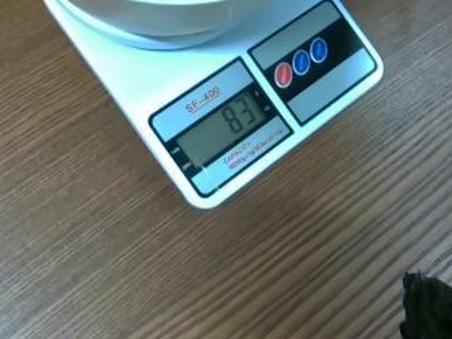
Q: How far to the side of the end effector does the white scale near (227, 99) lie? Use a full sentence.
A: The arm's lateral step to align the jaws with the white scale is 12 mm right.
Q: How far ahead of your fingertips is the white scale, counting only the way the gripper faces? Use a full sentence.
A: In the pointing direction, the distance still to close between the jaws and the white scale is 170 mm.
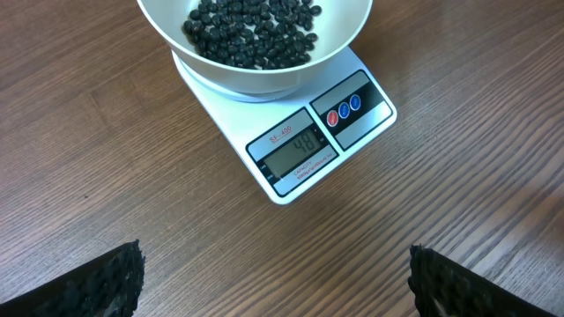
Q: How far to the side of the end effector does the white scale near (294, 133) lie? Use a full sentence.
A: The arm's lateral step to align the jaws with the white scale is 11 mm right.
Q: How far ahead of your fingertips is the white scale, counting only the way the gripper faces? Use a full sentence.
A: In the pointing direction, the distance still to close between the jaws and the white scale is 171 mm.
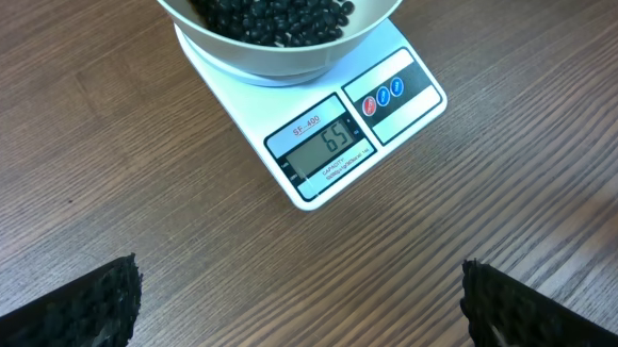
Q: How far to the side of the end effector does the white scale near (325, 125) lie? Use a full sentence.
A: The arm's lateral step to align the jaws with the white scale is 12 mm right.
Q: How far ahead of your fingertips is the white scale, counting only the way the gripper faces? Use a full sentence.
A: In the pointing direction, the distance still to close between the jaws and the white scale is 170 mm.
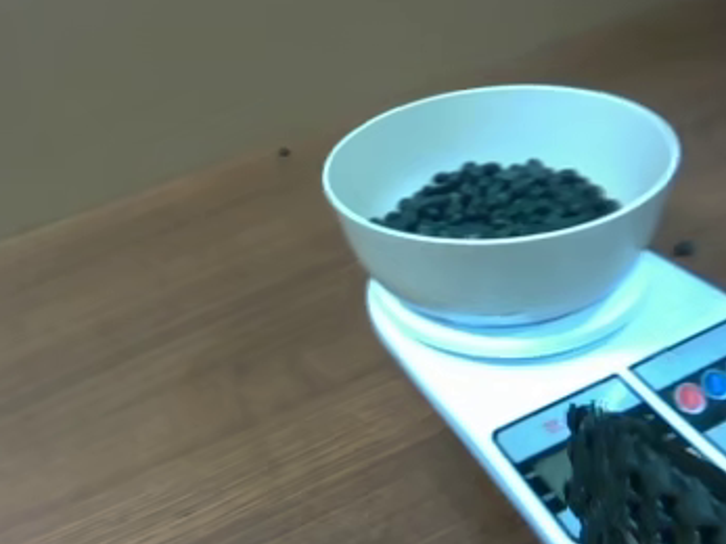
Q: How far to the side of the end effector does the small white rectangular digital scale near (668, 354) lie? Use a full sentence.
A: The arm's lateral step to align the jaws with the small white rectangular digital scale is 180 mm right.
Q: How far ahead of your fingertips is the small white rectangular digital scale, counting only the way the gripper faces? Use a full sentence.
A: In the pointing direction, the distance still to close between the jaws and the small white rectangular digital scale is 172 mm.
